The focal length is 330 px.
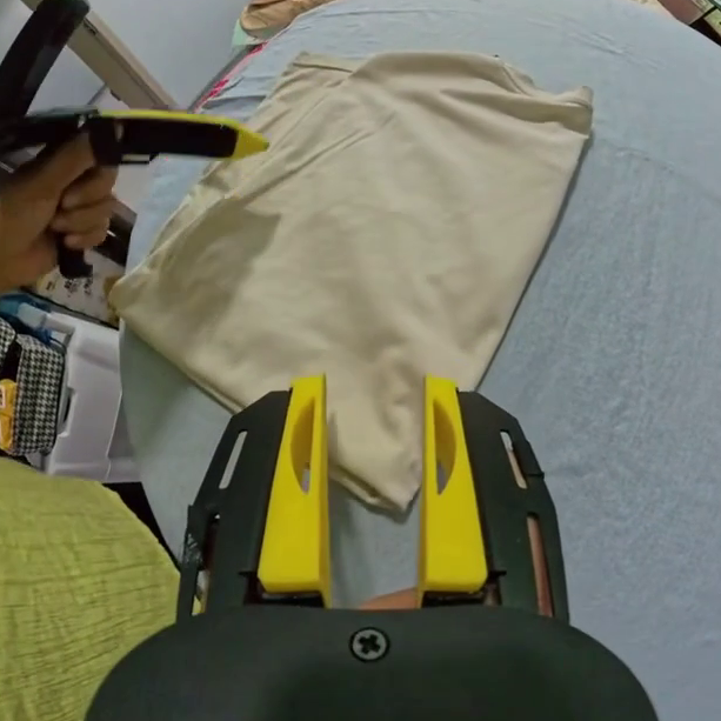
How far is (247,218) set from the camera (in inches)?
15.35

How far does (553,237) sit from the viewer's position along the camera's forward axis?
313 mm

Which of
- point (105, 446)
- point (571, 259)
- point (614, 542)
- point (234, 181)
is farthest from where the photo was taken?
point (105, 446)

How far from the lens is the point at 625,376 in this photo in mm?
264

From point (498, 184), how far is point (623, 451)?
309mm

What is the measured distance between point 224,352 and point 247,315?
0.05m

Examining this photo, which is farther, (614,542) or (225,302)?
(225,302)

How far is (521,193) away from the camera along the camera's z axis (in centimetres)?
31.2

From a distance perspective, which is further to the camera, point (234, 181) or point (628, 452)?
point (234, 181)

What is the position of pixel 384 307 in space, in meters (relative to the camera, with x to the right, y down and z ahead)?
(0.023, -0.052, 0.319)

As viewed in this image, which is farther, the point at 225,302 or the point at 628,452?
the point at 225,302

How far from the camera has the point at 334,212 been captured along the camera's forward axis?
35.9 centimetres

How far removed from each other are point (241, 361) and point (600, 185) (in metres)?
0.48

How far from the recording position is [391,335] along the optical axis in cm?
31.2

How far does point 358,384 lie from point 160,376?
272 millimetres

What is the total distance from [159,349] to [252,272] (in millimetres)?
160

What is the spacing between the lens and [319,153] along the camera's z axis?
15.48 inches

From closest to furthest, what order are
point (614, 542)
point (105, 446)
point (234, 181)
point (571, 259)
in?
point (614, 542) → point (571, 259) → point (234, 181) → point (105, 446)

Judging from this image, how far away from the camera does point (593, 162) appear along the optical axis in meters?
0.32

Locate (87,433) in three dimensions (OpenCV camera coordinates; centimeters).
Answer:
(-135.0, 31.5, 127.6)

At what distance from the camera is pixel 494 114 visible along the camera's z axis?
346 millimetres

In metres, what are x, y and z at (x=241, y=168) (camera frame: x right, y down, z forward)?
(-0.169, -0.273, 0.414)

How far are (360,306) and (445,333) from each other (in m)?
0.09
